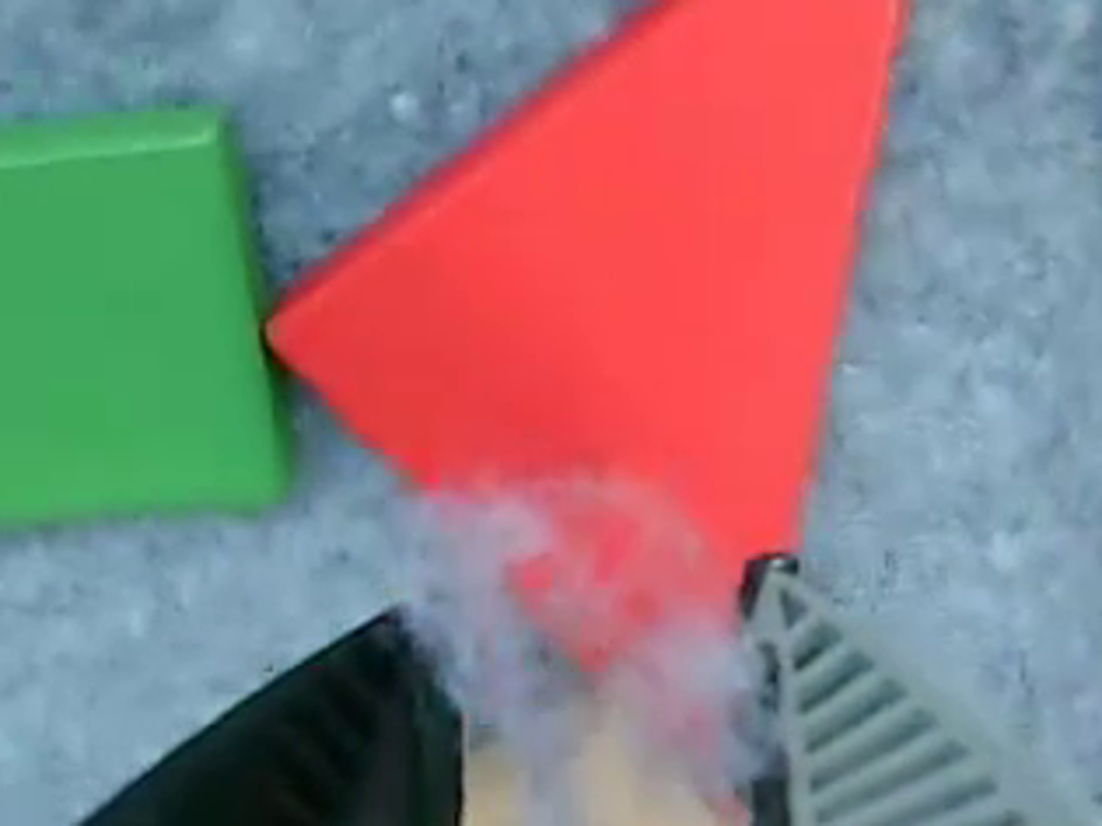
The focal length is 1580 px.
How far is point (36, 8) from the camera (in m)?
0.13
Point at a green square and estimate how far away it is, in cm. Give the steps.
Pixel: (47, 320)
Endpoints: (24, 124), (63, 521)
Apparent size = sqrt((63 - 24)^2 + (521 - 124)^2) = 399 px
Real size: about 3.5 cm
Distance from the camera = focal length * real size / apparent size = 1580 * 3.5 / 399 = 13.9 cm
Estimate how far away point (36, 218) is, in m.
0.13
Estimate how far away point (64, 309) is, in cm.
13.1
